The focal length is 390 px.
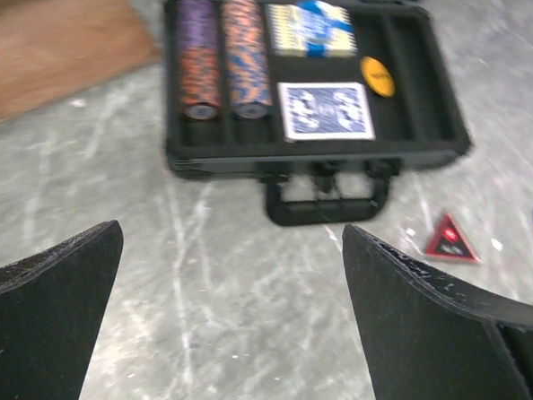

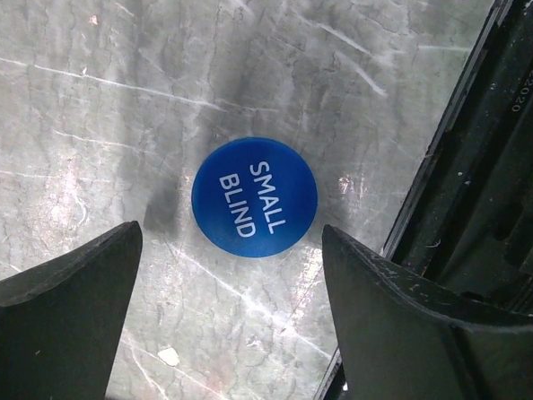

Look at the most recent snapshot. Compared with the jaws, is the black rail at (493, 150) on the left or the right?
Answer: right
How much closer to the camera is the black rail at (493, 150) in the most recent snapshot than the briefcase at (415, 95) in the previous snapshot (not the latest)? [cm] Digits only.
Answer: 32.1
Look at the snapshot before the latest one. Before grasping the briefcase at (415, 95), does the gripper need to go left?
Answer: Nope
